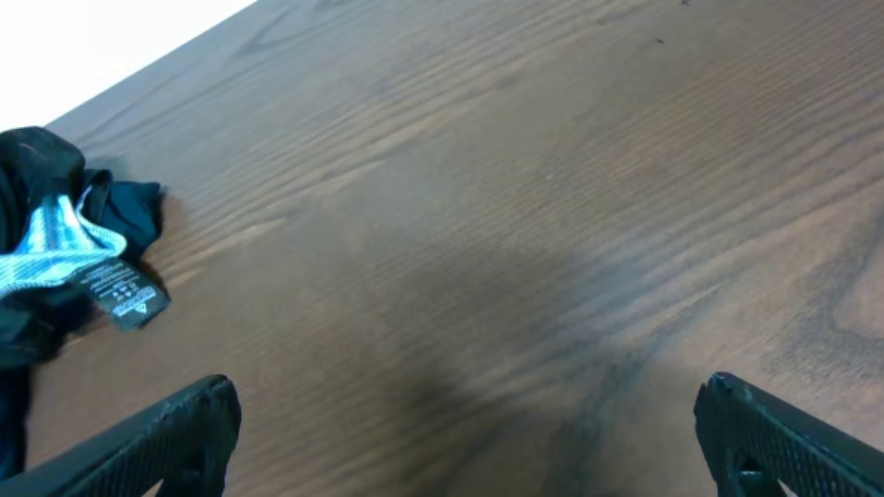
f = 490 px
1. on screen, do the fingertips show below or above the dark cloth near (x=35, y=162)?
below
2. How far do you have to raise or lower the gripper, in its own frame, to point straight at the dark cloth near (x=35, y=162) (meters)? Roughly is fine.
0.03 metres down
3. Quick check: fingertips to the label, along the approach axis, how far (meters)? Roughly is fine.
around 0.17 metres
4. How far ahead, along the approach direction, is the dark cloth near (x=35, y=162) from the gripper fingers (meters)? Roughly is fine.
around 0.24 metres
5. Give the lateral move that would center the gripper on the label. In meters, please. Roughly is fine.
0.21 metres to the left
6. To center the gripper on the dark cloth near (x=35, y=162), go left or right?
left
